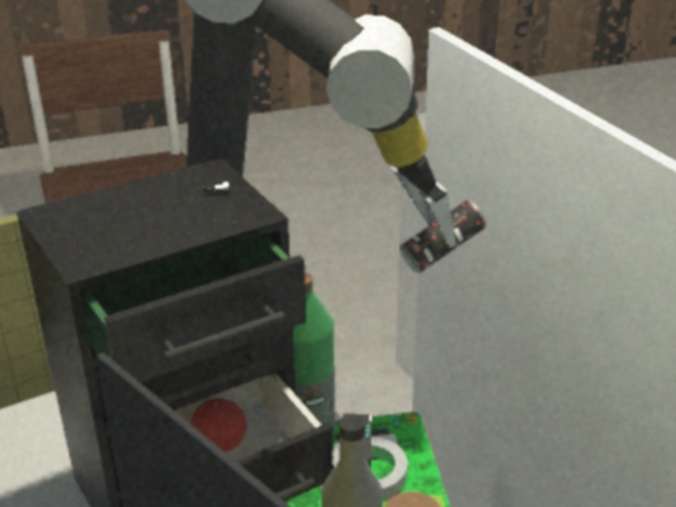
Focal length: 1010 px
What is the distance between the camera and the bottle at (353, 498)? Reply in plain English.
It's roughly 1.20 metres from the lens.

Find the real distance, not the image one, between the bottle at (353, 498) and the can at (437, 242). Reply in plain English.
Best guess: 0.47 metres.

Between point (619, 249) and point (90, 420), how far is it? Reply in plain English.
It's about 0.77 metres.

Tell me how much more distant point (346, 396) is than point (452, 283). Reply in plain English.
It's 1.04 metres farther away.

how much farther is the can at (437, 242) compared to point (90, 420)
Reply in plain English.
0.25 metres behind.

depth of point (355, 400)
Reply in plain English.
The camera is 2.93 metres from point (355, 400).

Using depth, how far is point (78, 483) from point (346, 396)? Reply in plain English.
They're about 1.50 metres apart.

